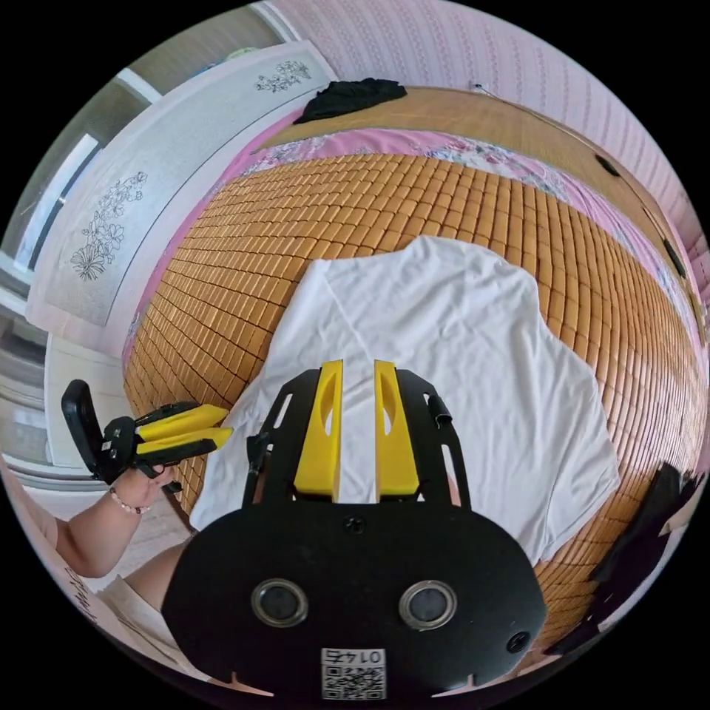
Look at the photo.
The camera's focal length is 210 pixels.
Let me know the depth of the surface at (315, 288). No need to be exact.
0.24 metres
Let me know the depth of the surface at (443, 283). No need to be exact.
0.20 metres
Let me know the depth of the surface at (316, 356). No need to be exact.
0.22 metres
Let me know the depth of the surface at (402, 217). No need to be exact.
0.23 metres
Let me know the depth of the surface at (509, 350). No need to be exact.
0.16 metres
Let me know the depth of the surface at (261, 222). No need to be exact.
0.32 metres
